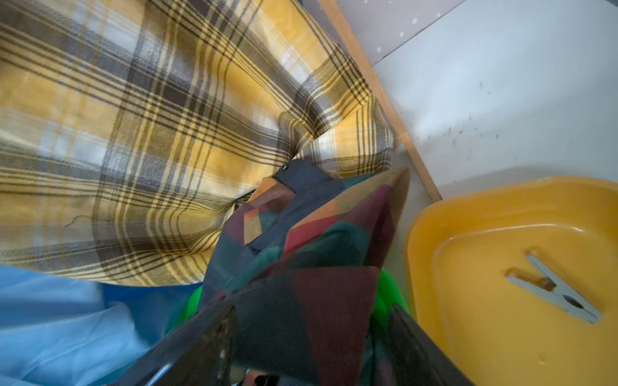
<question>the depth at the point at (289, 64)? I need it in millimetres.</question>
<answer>311 mm</answer>
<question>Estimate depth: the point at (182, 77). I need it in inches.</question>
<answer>10 in</answer>
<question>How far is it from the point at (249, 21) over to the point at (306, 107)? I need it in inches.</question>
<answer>5 in</answer>
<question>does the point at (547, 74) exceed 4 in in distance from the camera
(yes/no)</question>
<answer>yes</answer>
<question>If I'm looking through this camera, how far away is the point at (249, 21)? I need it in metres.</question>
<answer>0.27 m</answer>
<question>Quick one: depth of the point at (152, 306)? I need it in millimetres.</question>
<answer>323 mm</answer>
